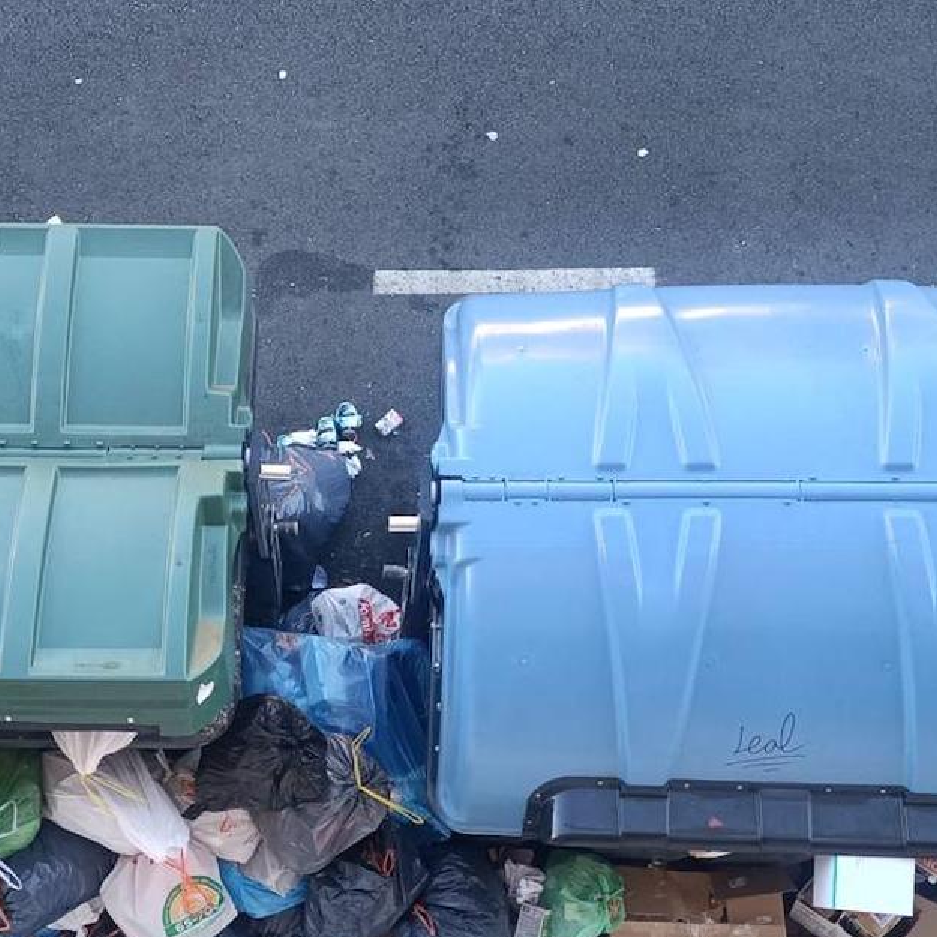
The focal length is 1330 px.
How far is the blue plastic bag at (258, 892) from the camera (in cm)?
423.0
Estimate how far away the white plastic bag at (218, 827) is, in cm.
406.2
